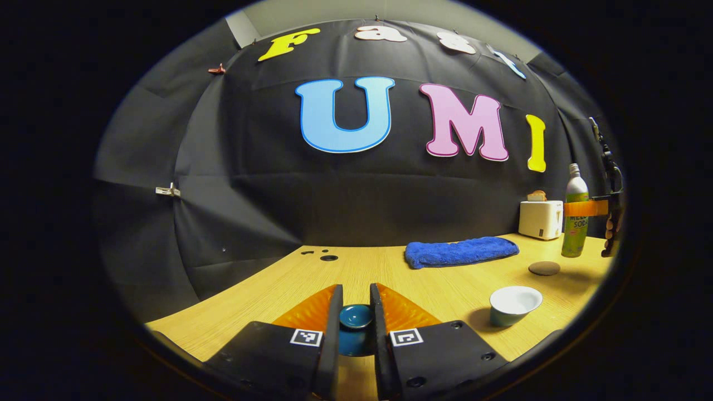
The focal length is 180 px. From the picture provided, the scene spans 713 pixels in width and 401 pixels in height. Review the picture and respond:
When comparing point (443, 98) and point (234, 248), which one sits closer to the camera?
point (443, 98)

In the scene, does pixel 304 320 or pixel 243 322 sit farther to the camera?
pixel 243 322

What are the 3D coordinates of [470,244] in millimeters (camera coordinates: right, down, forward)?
(382, 150, 490)

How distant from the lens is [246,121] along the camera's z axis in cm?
50.6

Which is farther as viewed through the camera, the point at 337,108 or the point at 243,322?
the point at 337,108

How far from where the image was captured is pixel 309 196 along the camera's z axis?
1.897 ft

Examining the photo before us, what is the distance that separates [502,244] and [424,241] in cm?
28.8

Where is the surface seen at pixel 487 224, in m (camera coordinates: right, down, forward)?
(0.522, 0.086, 0.567)

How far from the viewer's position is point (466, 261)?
382 millimetres

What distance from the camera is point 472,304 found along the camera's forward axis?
8.06 inches

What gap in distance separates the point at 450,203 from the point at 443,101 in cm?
41.6

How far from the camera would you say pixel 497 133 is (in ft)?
1.527

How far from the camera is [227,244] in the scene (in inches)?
19.78

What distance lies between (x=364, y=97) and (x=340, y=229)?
516 millimetres

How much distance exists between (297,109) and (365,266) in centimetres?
59.3

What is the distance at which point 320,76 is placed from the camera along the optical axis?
470 mm

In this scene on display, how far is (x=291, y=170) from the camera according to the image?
55.4cm

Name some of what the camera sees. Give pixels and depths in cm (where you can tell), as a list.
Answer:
- blue lid [356, 316]: 9.8 cm
- open teacup [514, 304]
